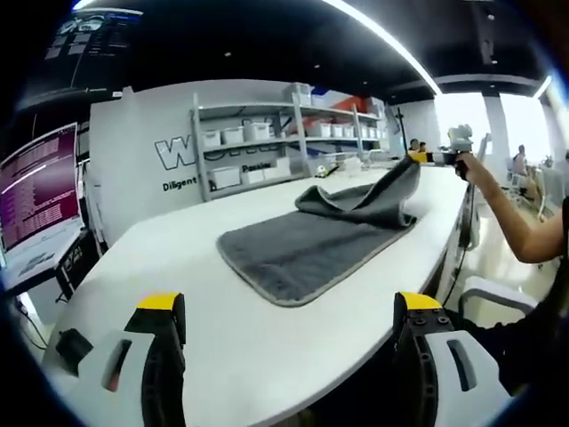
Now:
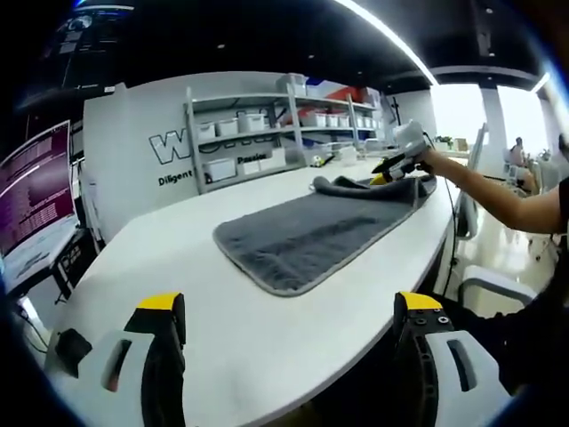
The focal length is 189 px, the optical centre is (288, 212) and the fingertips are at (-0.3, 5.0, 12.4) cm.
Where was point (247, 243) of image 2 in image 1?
[251, 253]
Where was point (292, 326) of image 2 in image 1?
[294, 335]
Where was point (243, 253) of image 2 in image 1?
[246, 263]
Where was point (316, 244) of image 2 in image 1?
[320, 255]
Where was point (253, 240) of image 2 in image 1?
[257, 250]
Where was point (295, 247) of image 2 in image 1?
[298, 258]
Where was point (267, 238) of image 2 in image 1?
[270, 249]
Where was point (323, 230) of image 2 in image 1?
[326, 242]
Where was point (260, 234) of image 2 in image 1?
[264, 244]
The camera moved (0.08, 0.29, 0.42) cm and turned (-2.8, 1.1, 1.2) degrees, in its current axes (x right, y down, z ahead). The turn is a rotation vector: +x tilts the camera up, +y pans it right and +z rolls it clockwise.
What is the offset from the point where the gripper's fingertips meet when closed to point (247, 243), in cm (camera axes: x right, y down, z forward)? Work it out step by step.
Match in image 1: (251, 253)
Lens distortion: small
With the camera's turn undone = (251, 253) rotated by (2.8, -1.1, -1.2) degrees = (248, 244)
Parallax in x = 248 - 247 = 1 px, too small to triangulate
Depth by eye ≈ 32.0 cm
Right of the camera = (x - centre x) · depth / focal length = (247 - 288) · 32.0 / 189 = -6.9 cm
Down from the camera = (y - centre y) · depth / focal length = (243 - 212) · 32.0 / 189 = 5.2 cm
Offset = (right, down, depth) - fingertips = (-6.9, 5.2, 32.0) - (-0.3, 5.0, 12.4) = (-6.6, 0.2, 19.6) cm
Between the fingers? no
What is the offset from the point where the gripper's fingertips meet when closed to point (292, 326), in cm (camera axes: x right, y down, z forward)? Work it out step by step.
Match in image 1: (294, 335)
Lens distortion: too large to triangulate
Depth by eye ≈ 15.1 cm
Right of the camera ≈ 0.4 cm
Down from the camera ≈ 10.4 cm
Offset = (right, down, depth) - fingertips = (0.4, 10.4, 15.1) - (-0.3, 5.0, 12.4) = (0.7, 5.4, 2.7) cm
Between the fingers? no
